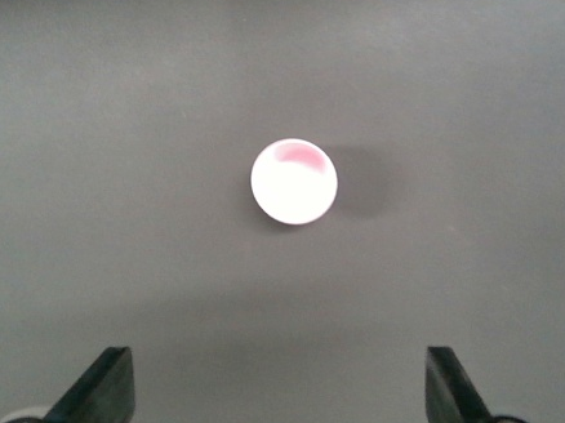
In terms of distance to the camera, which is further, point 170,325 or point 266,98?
point 170,325

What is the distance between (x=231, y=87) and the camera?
53.1 cm

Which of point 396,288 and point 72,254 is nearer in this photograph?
point 396,288

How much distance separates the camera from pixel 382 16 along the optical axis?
501 millimetres

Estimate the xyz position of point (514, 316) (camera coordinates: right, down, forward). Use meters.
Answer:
(0.252, 0.114, 0.536)

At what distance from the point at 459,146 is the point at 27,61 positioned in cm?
48.0

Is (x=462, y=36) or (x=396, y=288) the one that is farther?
(x=396, y=288)

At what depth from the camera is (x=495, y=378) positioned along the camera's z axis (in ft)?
1.804

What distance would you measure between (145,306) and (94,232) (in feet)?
0.334

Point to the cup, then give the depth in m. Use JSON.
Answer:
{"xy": [294, 181], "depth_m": 0.499}

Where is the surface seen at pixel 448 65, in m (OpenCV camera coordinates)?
(0.171, -0.151, 0.501)

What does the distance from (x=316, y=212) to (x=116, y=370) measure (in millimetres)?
352

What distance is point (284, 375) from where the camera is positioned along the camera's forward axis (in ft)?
1.899

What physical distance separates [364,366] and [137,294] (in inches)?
10.66

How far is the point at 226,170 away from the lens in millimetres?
547

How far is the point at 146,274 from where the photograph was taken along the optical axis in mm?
578

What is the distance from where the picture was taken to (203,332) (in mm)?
581

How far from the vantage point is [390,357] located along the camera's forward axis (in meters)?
0.560
